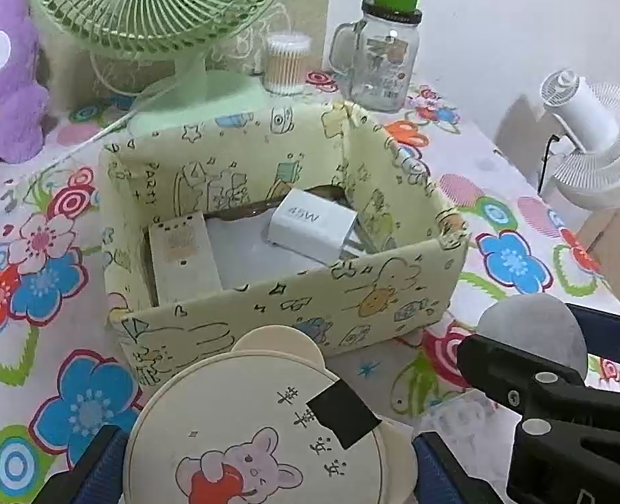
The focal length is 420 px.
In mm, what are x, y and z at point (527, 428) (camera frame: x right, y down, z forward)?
(49, 36, 76)

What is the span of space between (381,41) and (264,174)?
0.258 metres

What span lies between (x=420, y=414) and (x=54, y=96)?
1.847 ft

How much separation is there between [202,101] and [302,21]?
8.22 inches

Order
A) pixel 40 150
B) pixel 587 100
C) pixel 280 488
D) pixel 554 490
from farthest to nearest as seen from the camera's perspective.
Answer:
pixel 587 100
pixel 40 150
pixel 280 488
pixel 554 490

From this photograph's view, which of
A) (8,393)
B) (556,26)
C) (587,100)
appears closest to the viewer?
(8,393)

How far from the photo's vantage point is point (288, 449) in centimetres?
10.1

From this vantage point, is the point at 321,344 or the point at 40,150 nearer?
the point at 321,344

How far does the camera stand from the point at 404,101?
1.672 ft

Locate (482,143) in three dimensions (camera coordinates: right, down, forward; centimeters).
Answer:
(22.7, -14.9, 50.2)

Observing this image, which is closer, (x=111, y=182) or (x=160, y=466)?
(x=160, y=466)

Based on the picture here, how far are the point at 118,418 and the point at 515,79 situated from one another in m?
0.882

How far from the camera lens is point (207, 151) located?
0.282 meters

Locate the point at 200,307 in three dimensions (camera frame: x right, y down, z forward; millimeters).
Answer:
(-48, 24, 175)

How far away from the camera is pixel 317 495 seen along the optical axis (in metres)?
0.094

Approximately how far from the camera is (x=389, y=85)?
0.479 metres

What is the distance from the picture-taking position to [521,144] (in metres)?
0.890

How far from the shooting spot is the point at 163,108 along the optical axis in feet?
1.421

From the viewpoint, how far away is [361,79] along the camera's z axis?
48.4 centimetres

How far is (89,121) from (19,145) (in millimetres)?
99

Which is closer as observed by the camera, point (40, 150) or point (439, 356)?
point (439, 356)

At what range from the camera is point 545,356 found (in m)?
0.134

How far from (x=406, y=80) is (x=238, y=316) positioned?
411 millimetres
